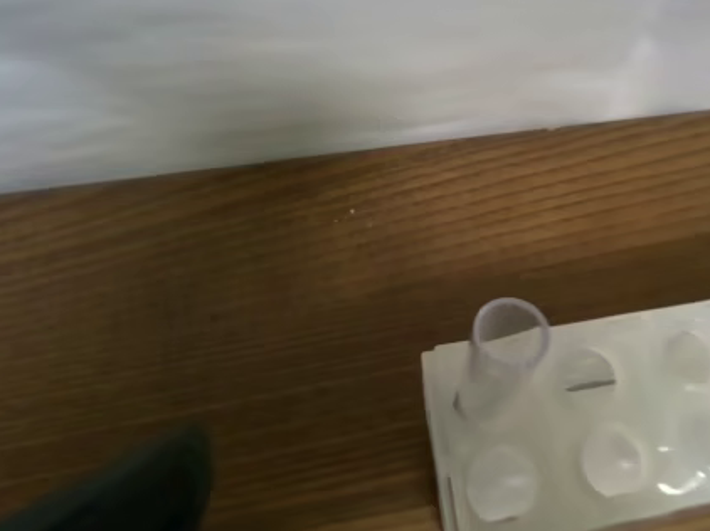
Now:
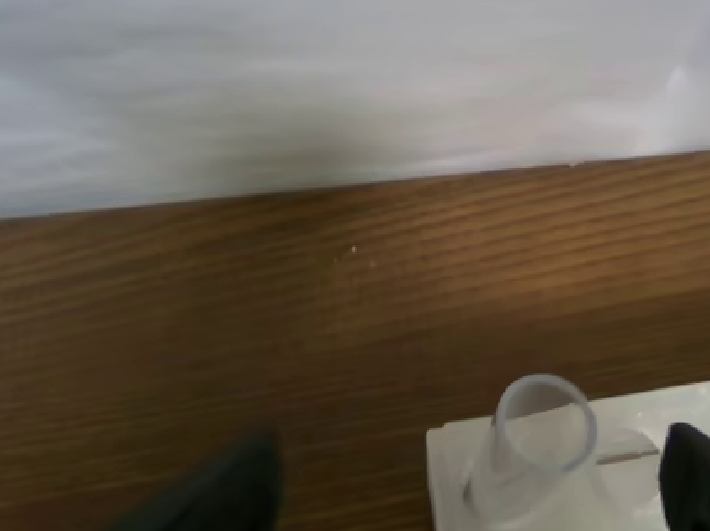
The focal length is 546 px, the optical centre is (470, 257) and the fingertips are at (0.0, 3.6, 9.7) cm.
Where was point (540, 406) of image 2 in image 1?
[509, 326]
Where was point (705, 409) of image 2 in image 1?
[648, 333]
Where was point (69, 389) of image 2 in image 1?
[104, 340]
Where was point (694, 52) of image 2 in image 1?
[656, 25]
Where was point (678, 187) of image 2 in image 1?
[646, 148]
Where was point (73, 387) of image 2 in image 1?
[107, 338]
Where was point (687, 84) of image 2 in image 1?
[652, 54]
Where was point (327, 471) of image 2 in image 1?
[334, 404]
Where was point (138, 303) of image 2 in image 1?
[159, 264]
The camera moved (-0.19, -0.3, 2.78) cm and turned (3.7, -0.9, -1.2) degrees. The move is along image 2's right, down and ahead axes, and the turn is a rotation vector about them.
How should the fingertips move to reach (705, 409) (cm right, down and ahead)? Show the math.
Match in image 1: (648, 333)
Lens distortion: small
With the camera's turn undone = (648, 333) rotated by (-3.7, 0.9, 1.2) degrees = (658, 374)
Shift in x = 658 - 705 = -47 px
Pixels from centre = 658 - 470 = 188 px
Depth = (focal length × move right - pixels from centre × move ahead) / shift = (546 × (-0.19) - 188 × 2.78) / (-47) = (-103.74 - 522.64) / (-47) = -626.38 / (-47) = 13.3 cm
Right of the camera = (x - centre x) × depth / focal length = (705 - 470) × 13.3 / 546 = 5.7 cm
Down from the camera = (y - centre y) × depth / focal length = (409 - 257) × 13.3 / 546 = 3.7 cm
From the fingertips = (right, down, depth) - fingertips = (5.7, 3.7, 13.3) - (0.0, 3.6, 9.7) = (5.7, 0.1, 3.6) cm
Between the fingers? no
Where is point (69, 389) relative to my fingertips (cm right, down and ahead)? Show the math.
Match in image 1: (104, 340)
Lens distortion: small
With the camera's turn undone = (104, 340) rotated by (-3.7, 0.9, 1.2) degrees = (110, 368)
Shift in x = 110 - 69 = 41 px
Pixels from centre = 110 - 470 = -360 px
Depth = (focal length × move right - pixels from centre × move ahead) / shift = (546 × (-0.19) - (-360) × 2.78) / 41 = (-103.74 - (-1000.8)) / 41 = 897.06 / 41 = 21.9 cm
Right of the camera ≈ -16.2 cm
Down from the camera ≈ 5.4 cm
From the fingertips = (right, down, depth) - fingertips = (-16.2, 5.4, 21.9) - (0.0, 3.6, 9.7) = (-16.2, 1.8, 12.2) cm
Between the fingers? no
